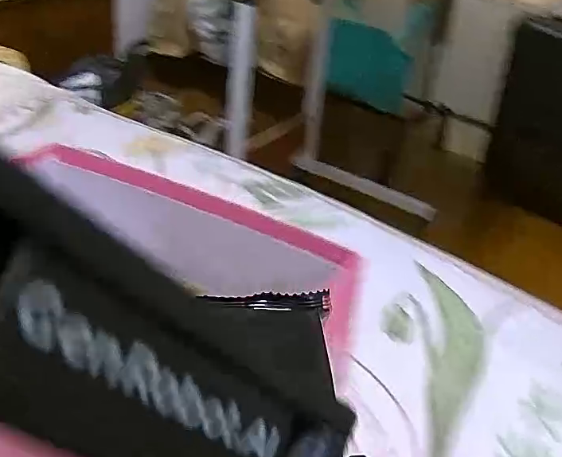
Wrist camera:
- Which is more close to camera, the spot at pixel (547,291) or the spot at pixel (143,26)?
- The spot at pixel (547,291).
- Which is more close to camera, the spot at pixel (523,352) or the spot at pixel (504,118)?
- The spot at pixel (523,352).
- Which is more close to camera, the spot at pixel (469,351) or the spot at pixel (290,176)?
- The spot at pixel (469,351).
